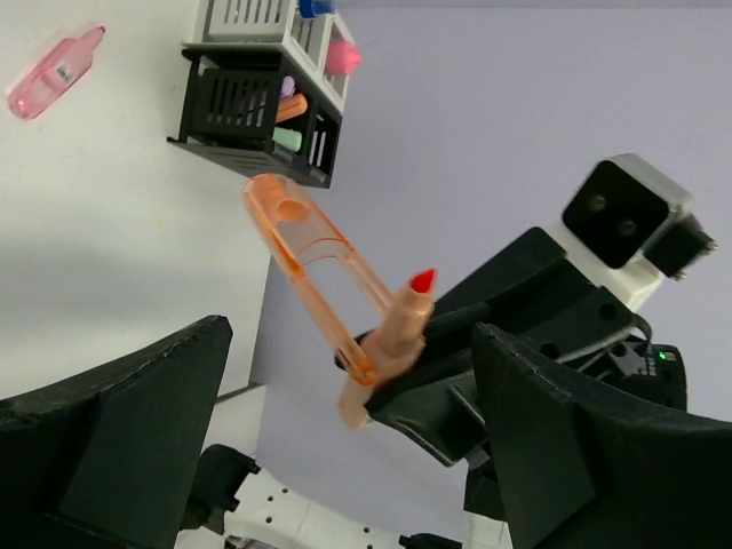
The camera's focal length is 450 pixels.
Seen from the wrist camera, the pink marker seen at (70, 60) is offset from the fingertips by 10 in left.
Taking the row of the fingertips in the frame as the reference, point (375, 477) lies below it.
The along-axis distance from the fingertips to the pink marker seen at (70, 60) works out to 12 in.
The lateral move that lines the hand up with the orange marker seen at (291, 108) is 3 in left.
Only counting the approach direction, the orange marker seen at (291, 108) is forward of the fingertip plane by 16 in.
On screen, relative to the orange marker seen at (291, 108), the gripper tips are lower.
